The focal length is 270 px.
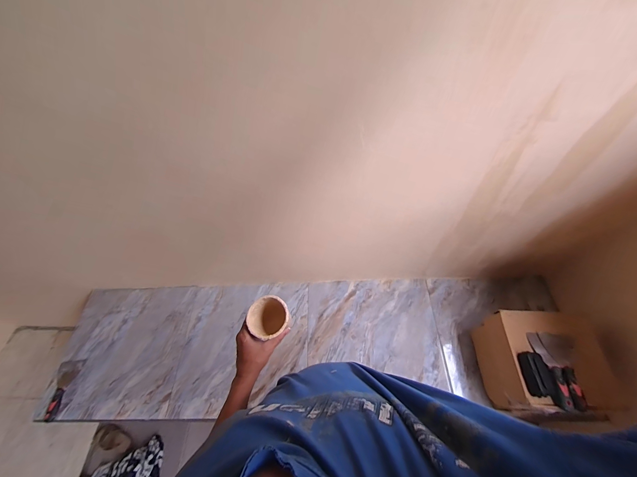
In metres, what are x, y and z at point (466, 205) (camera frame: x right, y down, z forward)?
(0.405, -0.090, 0.733)

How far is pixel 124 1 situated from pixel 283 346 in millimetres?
1114

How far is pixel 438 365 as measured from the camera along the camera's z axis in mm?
963

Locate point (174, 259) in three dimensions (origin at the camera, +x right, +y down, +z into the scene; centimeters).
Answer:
(-64.8, 9.5, 120.5)

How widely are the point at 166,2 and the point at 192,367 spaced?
1.13 metres

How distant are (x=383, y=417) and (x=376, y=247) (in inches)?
33.06

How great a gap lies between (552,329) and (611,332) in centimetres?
16.3

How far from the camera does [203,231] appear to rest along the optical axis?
1186 millimetres

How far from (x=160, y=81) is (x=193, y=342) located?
0.91 meters

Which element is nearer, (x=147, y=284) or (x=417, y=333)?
(x=417, y=333)

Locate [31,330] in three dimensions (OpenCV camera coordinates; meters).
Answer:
(-1.817, 0.582, 1.700)

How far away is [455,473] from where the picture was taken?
19.0 cm

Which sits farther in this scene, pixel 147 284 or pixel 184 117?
pixel 147 284

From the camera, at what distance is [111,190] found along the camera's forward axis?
0.91 m

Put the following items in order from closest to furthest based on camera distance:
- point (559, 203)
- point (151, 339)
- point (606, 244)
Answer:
point (559, 203) < point (606, 244) < point (151, 339)

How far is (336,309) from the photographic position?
1.09 meters

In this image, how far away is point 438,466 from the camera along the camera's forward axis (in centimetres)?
19.9

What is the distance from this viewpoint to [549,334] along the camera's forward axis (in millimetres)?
808

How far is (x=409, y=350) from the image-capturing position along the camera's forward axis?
0.99m

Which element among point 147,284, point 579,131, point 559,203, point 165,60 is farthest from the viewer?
point 147,284

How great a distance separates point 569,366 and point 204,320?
4.000 feet

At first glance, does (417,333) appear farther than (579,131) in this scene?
Yes

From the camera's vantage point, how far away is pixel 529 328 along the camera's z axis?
0.82 m
